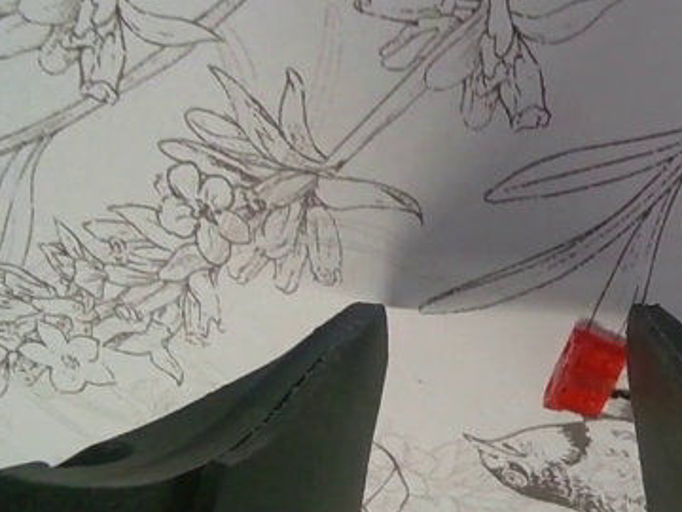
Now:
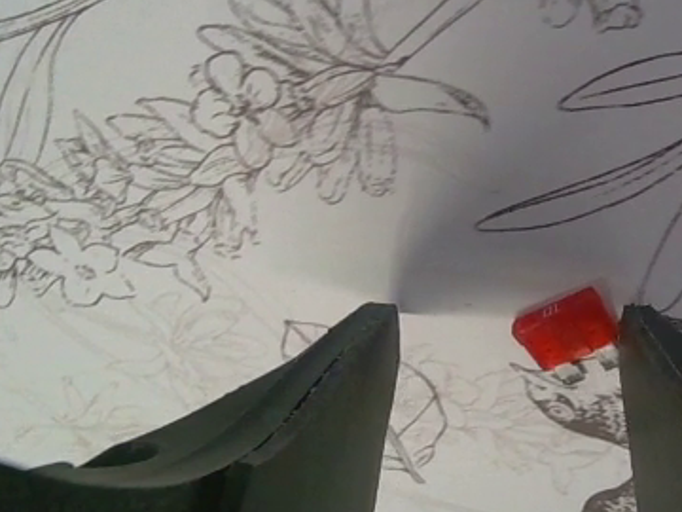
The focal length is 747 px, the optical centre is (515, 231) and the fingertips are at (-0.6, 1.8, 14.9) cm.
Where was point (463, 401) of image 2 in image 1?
[422, 470]
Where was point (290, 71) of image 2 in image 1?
[242, 176]
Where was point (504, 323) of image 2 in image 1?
[454, 397]
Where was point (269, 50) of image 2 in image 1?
[222, 159]
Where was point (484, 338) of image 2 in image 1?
[436, 412]
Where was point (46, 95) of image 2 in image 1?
[28, 206]
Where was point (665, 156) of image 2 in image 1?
[586, 240]
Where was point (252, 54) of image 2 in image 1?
[208, 163]
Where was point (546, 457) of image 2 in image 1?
out of view
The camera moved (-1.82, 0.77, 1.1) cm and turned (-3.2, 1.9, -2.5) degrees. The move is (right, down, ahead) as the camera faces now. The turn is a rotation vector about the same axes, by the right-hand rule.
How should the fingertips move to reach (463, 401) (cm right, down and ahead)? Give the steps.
In image 1: (422, 470)
Lens distortion: small
With the camera's turn undone = (422, 470) rotated by (3.2, -1.9, 2.5) degrees = (389, 421)
Parallax in x = 389 − 463 = -74 px
Pixels from centre = 389 − 515 = -126 px
Depth = (focal length × move right − pixels from centre × move ahead) ÷ parallax = (747 × (-1.82) − (-126) × 1.1) ÷ (-74) = (-1359.54 − (-138.6)) ÷ (-74) = -1220.94 ÷ (-74) = 16.5 cm
Right of the camera = (x − centre x) × depth ÷ focal length = (463 − 515) × 16.5 ÷ 747 = -1.1 cm
Down from the camera = (y − centre y) × depth ÷ focal length = (401 − 231) × 16.5 ÷ 747 = 3.8 cm
Offset = (right, down, depth) − fingertips = (-1.1, 3.8, 16.5) − (-0.6, 1.8, 14.9) = (-0.5, 2.0, 1.6) cm
Between the fingers? no
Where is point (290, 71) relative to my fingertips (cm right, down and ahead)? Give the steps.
In image 1: (242, 176)
Lens distortion: small
With the camera's turn undone = (242, 176) rotated by (3.2, -1.9, 2.5) degrees = (215, 120)
Parallax in x = 215 − 290 = -75 px
Pixels from centre = 215 − 515 = -300 px
Depth = (focal length × move right − pixels from centre × move ahead) ÷ parallax = (747 × (-1.82) − (-300) × 1.1) ÷ (-75) = (-1359.54 − (-330)) ÷ (-75) = -1029.54 ÷ (-75) = 13.7 cm
Right of the camera = (x − centre x) × depth ÷ focal length = (290 − 515) × 13.7 ÷ 747 = -4.1 cm
Down from the camera = (y − centre y) × depth ÷ focal length = (71 − 231) × 13.7 ÷ 747 = -2.9 cm
Offset = (right, down, depth) − fingertips = (-4.1, -2.9, 13.7) − (-0.6, 1.8, 14.9) = (-3.5, -4.7, -1.2) cm
Between the fingers? no
